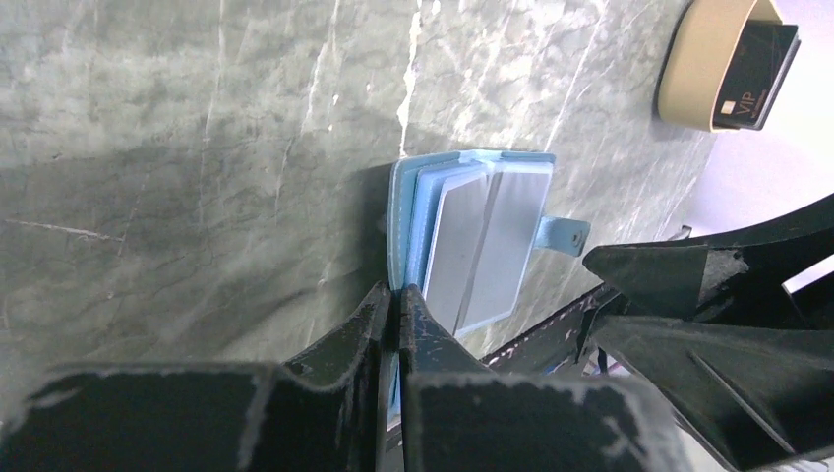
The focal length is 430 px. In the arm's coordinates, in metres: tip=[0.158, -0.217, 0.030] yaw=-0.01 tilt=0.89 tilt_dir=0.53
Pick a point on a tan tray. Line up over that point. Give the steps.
Tan tray: pixel (713, 20)
Going straight down, the gripper lands at: (351, 261)
Gap right in the picture ≈ 0.309 m
Gap up in the picture ≈ 0.086 m
Picture right, in the arm's axes = (cos(yaw), sin(yaw)) = (cos(-0.01), sin(-0.01)) = (1.000, -0.010)
Picture up, in the arm's axes = (-sin(yaw), cos(yaw)) = (0.010, 1.000)
Move = gap right · picture right + gap up · picture up = 0.309 · (1.000, -0.010) + 0.086 · (0.010, 1.000) = (0.310, 0.083) m
New position = tip + move = (0.158, -0.217) + (0.310, 0.083) = (0.468, -0.134) m
Length of the move = √(0.310² + 0.083²) = 0.321 m
Lined up already (within 0.02 m)? 0.321 ≥ 0.02, so no
